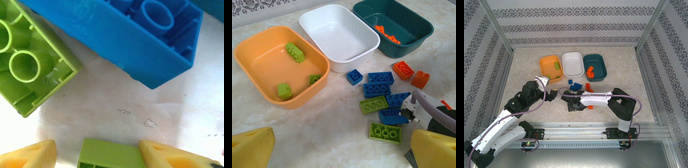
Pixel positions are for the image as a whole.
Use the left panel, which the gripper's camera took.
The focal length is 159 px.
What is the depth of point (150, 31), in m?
0.053
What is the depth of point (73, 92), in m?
0.087
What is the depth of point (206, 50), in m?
0.077
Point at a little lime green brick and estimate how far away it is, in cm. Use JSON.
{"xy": [110, 156], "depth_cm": 7.9}
